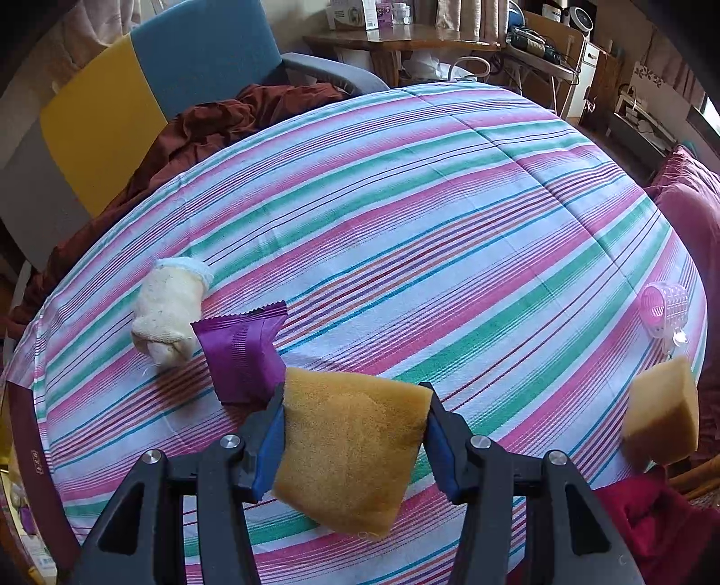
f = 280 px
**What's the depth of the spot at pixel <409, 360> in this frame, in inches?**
6

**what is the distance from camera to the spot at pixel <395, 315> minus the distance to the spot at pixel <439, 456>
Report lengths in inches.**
3

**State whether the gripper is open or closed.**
The gripper is partly open, with its jaws on either side of a yellowish-tan block.

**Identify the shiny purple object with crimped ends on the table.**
It is a small wrapped packet, which looks like a wrapped candy.

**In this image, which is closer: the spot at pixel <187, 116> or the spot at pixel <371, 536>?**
spot at pixel <371, 536>

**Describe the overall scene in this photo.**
A two-jawed gripper reaches over a table covered with a striped cloth, with a yellowish-tan sponge-like block between its jaws. A purple wrapped item, a rolled whitish item, a pink plastic item and another tan block also lie on the table. Behind it are a blue, yellow and grey chair with a reddish-brown cloth on it, and a wooden table in a cluttered room.

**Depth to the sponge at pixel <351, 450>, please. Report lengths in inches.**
4

